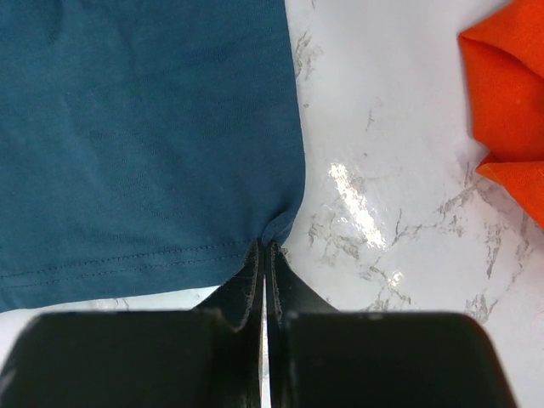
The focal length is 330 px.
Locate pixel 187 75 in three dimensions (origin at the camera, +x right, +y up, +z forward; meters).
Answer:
(-0.035, 0.055, 0.141)

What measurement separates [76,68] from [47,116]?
25mm

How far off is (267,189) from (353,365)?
0.388 ft

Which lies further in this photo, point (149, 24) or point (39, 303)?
point (39, 303)

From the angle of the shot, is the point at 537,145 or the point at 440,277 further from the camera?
the point at 440,277

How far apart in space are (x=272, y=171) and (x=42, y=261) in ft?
0.390

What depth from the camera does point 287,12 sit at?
0.450ft

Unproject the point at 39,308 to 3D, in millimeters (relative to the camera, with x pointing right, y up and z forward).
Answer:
(-116, -53, 166)

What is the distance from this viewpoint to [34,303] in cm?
16.3

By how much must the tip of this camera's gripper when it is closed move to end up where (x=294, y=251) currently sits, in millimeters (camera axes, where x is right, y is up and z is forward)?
(13, -1, 4)

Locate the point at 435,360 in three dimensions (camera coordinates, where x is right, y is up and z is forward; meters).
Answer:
(0.015, -0.014, 0.030)

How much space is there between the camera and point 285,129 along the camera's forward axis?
14.3 cm

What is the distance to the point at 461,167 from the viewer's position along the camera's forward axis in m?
0.144

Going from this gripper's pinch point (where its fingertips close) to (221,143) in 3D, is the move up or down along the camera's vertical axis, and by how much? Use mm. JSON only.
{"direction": "up", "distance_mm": 48}

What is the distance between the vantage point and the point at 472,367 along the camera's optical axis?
0.030 m

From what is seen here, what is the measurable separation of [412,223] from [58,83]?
0.167m

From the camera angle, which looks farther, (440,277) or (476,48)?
(440,277)

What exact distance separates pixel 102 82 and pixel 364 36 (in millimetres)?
113

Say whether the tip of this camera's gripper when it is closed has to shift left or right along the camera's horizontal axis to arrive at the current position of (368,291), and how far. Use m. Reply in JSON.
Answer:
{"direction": "right", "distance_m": 0.048}

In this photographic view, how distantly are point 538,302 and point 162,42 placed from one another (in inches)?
8.05

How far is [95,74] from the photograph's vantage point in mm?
141

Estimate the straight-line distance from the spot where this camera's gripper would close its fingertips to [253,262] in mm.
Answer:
32

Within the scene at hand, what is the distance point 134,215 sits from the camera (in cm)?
15.1

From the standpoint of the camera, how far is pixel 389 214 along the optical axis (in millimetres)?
149

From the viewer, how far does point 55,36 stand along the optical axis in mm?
137
